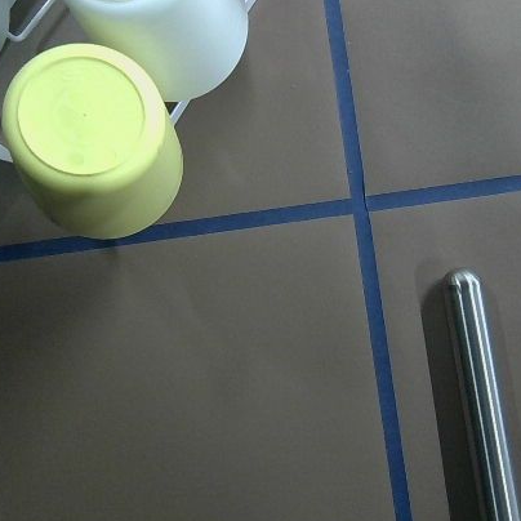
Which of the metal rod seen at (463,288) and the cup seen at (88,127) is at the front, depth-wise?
The cup.
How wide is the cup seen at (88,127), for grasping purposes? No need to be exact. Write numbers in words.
Six centimetres.
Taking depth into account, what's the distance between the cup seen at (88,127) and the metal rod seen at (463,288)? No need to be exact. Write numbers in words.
Twenty-three centimetres.
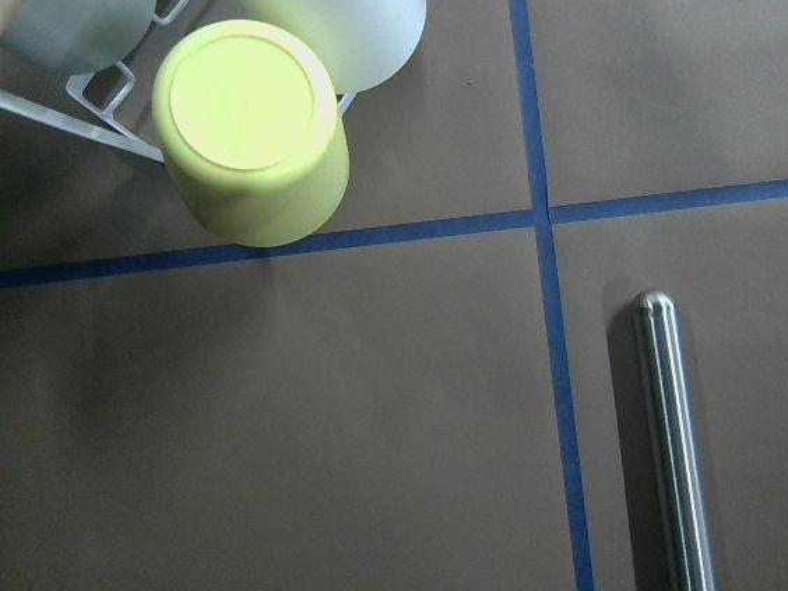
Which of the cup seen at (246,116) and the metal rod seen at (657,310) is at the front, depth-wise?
The cup.
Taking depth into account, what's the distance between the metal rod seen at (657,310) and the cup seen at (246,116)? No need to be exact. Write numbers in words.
Twenty-three centimetres.
